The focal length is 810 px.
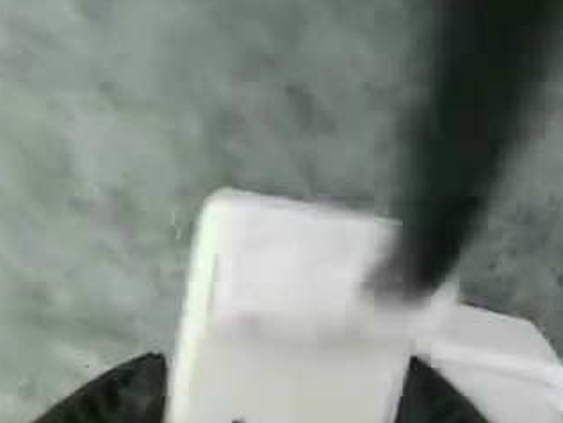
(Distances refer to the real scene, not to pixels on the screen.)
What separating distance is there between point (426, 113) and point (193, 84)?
0.041m

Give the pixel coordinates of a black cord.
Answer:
(499, 40)

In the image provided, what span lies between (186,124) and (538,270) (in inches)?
2.75

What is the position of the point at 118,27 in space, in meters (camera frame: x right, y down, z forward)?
(-0.027, -0.031, 0.136)

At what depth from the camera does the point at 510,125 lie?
145mm

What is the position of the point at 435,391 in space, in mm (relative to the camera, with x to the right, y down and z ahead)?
(22, 26, 116)

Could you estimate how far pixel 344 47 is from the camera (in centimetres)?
13.9

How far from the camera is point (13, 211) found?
0.143 meters

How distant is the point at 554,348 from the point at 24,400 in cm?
10.2

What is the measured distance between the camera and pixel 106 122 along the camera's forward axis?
0.459 ft

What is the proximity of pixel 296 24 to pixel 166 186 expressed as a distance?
36 mm

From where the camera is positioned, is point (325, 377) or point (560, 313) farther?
point (560, 313)

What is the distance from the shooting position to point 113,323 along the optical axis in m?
0.150

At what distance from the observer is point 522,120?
144 mm

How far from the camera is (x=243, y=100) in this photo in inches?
5.53

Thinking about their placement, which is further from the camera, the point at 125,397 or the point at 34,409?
the point at 34,409

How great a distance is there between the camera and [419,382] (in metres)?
0.119

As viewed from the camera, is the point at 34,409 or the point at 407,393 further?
the point at 34,409
